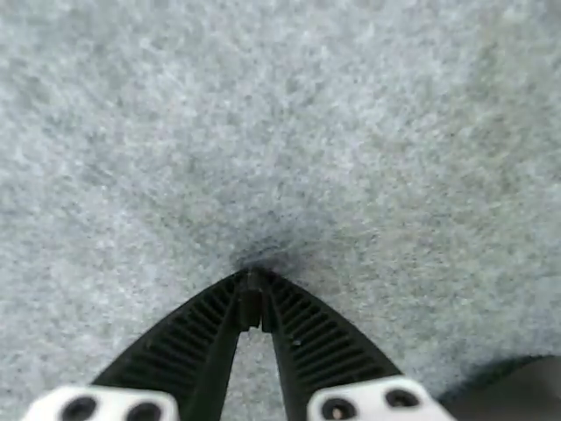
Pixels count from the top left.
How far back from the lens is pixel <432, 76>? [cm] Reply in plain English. It's 9.6 cm away.
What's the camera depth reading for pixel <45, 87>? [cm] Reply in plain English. The depth is 9.1 cm.
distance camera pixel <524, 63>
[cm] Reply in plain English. Around 9.3 cm.
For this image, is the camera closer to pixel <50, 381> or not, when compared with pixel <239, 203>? no
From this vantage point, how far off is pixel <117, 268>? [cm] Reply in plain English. Maybe 11.5 cm.
